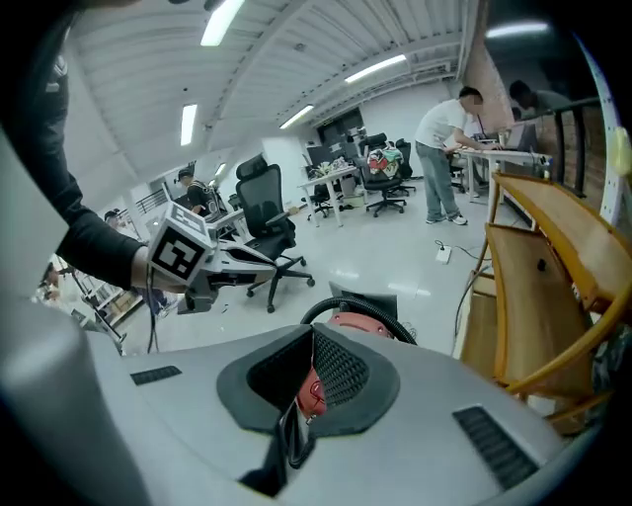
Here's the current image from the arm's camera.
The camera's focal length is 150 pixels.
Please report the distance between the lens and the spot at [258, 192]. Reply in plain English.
Roughly 1.26 metres.
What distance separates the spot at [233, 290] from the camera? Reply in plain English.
1.62 metres.
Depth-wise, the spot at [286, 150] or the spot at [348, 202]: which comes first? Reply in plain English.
The spot at [348, 202] is nearer the lens.
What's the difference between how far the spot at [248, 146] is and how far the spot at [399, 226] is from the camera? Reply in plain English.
About 2.22 metres further away.
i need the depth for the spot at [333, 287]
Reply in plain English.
It's roughly 0.59 metres from the lens.
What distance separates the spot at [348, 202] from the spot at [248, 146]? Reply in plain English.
Approximately 3.60 metres.
